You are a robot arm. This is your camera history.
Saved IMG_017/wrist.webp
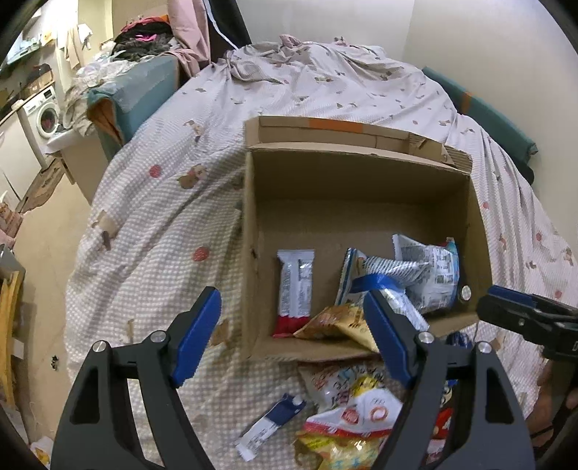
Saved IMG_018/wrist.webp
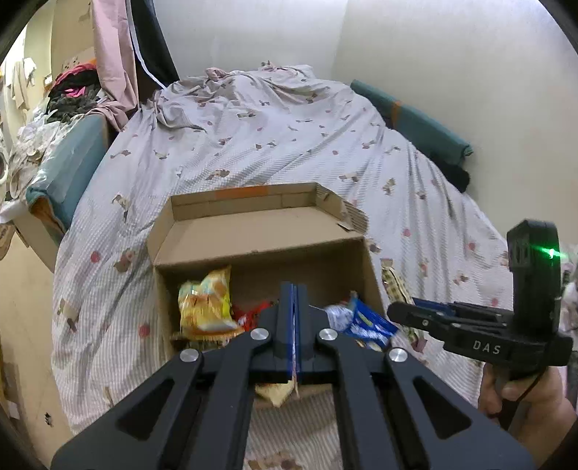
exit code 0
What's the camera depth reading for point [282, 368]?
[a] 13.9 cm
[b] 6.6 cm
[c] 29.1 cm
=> [b] 6.6 cm
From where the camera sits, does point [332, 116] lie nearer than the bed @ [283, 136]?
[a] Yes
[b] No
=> [b] No
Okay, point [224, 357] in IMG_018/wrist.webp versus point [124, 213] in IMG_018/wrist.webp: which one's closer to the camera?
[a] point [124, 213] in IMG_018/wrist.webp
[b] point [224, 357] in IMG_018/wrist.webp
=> [b] point [224, 357] in IMG_018/wrist.webp
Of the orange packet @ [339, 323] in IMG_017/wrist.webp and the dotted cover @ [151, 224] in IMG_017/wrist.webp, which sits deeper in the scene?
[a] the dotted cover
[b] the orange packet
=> [a] the dotted cover
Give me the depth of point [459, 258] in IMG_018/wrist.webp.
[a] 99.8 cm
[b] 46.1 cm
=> [b] 46.1 cm
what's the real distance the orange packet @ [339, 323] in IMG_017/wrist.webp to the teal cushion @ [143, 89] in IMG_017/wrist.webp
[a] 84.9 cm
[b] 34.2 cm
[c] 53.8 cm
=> [c] 53.8 cm
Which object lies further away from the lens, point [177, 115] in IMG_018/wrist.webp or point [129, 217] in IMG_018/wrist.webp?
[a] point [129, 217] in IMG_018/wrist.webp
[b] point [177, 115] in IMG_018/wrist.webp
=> [b] point [177, 115] in IMG_018/wrist.webp
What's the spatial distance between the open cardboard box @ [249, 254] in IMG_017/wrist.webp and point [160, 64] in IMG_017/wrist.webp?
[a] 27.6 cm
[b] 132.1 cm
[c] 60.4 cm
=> [c] 60.4 cm
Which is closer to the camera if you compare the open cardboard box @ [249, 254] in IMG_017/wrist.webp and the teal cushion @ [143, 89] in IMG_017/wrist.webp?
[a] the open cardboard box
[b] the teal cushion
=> [a] the open cardboard box
